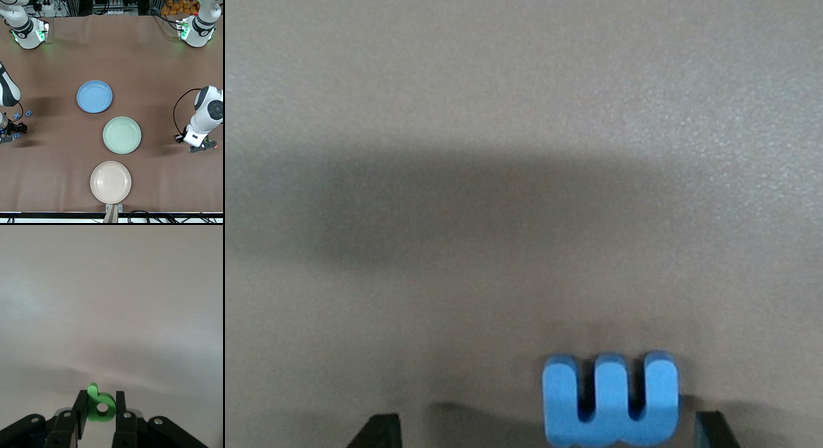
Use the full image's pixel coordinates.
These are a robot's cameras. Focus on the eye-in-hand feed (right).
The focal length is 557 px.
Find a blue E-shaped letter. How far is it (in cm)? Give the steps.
Position in the image: (612, 401)
Edge pixels: (542, 404), (678, 398)
Apparent size = √((678 − 542)² + (404 − 398)²) = 136 px
Real size ≈ 3.6 cm
Distance from the camera = focal length × real size / apparent size = 557 × 3.6 / 136 = 14.7 cm
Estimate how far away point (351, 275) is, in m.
0.155
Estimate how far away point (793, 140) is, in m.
0.148
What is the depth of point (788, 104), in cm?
14.7
